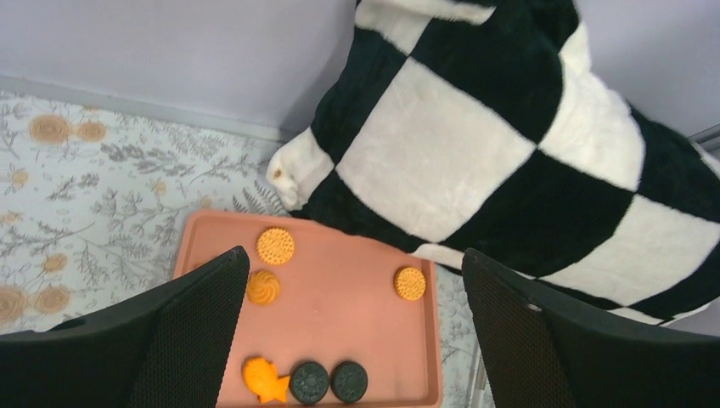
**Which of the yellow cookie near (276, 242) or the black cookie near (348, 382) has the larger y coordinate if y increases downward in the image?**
the black cookie

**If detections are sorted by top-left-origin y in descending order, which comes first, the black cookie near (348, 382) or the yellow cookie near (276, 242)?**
the black cookie

